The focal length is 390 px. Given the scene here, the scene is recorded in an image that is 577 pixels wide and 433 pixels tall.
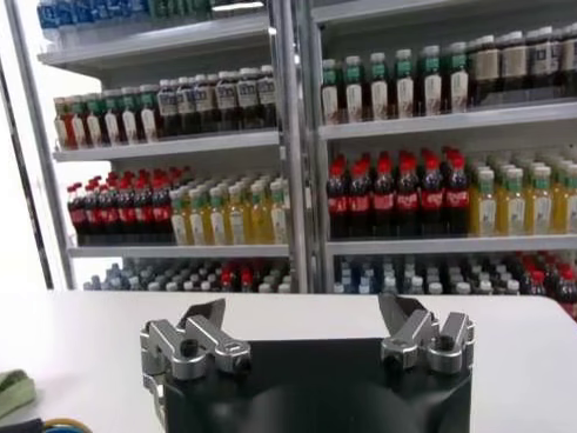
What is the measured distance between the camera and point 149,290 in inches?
55.83

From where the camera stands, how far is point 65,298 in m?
0.81

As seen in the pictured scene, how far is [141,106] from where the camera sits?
133.7 centimetres

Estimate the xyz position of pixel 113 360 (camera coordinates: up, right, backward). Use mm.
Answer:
(-208, -254, -563)

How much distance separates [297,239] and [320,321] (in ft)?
1.80

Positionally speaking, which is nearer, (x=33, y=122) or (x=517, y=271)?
(x=517, y=271)

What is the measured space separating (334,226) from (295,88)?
424 mm

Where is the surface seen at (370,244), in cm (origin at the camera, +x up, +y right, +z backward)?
(-8.4, 24.9, -117.4)

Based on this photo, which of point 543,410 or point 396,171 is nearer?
point 543,410

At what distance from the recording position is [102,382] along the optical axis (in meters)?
0.51

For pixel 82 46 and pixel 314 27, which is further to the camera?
pixel 82 46

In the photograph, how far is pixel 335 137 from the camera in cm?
114.9

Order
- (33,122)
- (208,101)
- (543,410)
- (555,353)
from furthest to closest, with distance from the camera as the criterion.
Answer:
(33,122), (208,101), (555,353), (543,410)

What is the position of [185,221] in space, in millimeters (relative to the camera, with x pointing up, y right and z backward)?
(-18, -354, -1341)

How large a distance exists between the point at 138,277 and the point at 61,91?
116.1 cm

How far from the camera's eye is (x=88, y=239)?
4.805ft

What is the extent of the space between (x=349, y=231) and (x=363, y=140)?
0.38 meters

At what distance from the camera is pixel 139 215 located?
4.510 ft

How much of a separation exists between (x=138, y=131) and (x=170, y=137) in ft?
0.41

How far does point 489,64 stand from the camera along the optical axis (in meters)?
1.05

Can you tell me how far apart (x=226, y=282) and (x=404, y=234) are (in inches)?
24.14

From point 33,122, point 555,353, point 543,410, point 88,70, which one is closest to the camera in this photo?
point 543,410

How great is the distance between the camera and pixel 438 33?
129.4 centimetres
